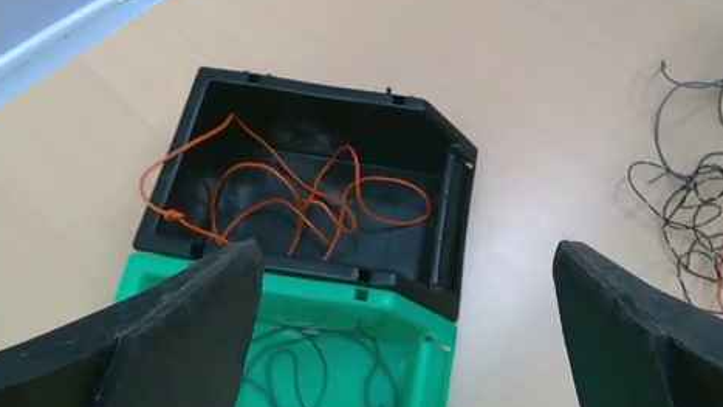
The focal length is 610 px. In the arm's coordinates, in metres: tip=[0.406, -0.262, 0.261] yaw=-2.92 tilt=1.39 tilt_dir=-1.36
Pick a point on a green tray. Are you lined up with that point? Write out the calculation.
Green tray: at (344, 348)
Where the gripper would land if lowered straight down: (396, 405)
Offset right in the picture ≈ -0.034 m
Offset up in the picture ≈ 0.033 m
Picture right, in the arm's axes = (cos(yaw), sin(yaw)) = (cos(-2.92), sin(-2.92)) = (-0.976, -0.220)
Picture up, in the arm's axes = (-sin(yaw), cos(yaw)) = (0.220, -0.976)
Move = offset right × picture right + offset up × picture up = -0.034 × (-0.976, -0.220) + 0.033 × (0.220, -0.976) = (0.040, -0.025) m
Goal = tip + move = (0.406, -0.262) + (0.040, -0.025) = (0.446, -0.287) m
Length of the move = √(0.040² + (-0.025)²) = 0.047 m
Lined up (within 0.02 m)? 0.047 ≥ 0.02, so no
